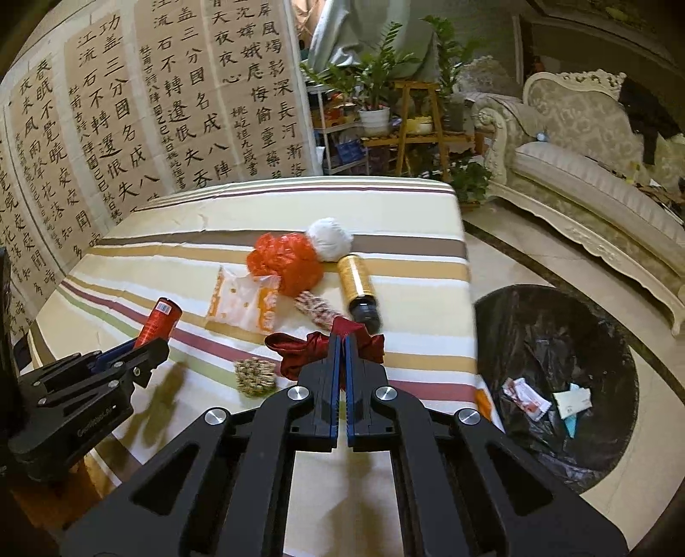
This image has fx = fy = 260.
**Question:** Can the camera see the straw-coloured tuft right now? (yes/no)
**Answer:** Yes

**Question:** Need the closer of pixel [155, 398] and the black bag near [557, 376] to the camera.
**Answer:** pixel [155, 398]

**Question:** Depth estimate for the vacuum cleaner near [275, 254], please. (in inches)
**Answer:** Can't see any vacuum cleaner

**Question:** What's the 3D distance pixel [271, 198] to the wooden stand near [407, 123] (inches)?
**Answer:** 39.3

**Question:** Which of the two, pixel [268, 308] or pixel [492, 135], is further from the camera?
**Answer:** pixel [492, 135]

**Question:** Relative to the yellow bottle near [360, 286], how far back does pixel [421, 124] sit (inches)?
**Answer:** 33.9

